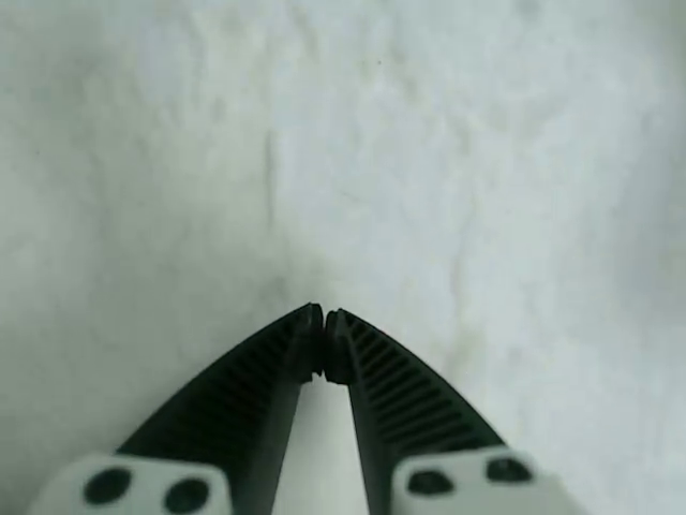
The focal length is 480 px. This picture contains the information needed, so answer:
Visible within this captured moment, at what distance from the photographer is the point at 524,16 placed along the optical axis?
0.143m

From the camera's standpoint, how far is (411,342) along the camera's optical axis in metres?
0.136

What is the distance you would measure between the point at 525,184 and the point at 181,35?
10.8 centimetres

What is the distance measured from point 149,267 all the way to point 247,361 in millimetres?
48

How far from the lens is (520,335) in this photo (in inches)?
5.37

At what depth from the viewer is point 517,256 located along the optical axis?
138mm

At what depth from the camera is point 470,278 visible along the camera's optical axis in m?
0.137

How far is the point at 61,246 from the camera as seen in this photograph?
0.446ft

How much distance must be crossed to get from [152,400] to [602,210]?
5.42 inches

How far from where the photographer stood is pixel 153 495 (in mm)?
70

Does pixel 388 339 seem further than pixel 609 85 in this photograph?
No

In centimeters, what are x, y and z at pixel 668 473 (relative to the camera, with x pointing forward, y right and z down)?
(13.4, 8.8, 6.0)

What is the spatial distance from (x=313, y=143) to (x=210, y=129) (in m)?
0.030

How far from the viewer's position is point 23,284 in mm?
135

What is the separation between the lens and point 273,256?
0.137 meters

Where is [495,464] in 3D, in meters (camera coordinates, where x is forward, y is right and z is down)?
(0.079, 0.023, 0.033)

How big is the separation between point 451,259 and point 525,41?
68 mm

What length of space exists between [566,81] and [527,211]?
4.1 centimetres

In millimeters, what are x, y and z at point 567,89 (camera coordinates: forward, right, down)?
(142, 63, -49)
